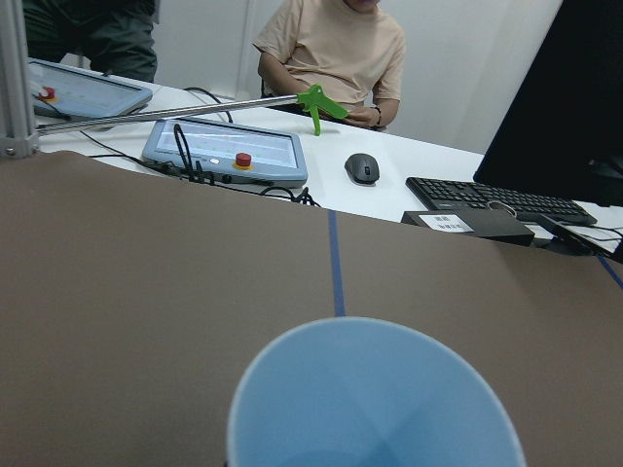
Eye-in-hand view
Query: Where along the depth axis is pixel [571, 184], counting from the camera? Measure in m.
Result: 0.703
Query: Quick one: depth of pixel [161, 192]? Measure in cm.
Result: 52.8
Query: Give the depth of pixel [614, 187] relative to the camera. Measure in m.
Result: 0.710
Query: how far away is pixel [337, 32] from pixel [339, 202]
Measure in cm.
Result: 77.7
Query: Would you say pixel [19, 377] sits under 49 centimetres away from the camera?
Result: yep
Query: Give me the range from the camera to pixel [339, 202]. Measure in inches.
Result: 32.4
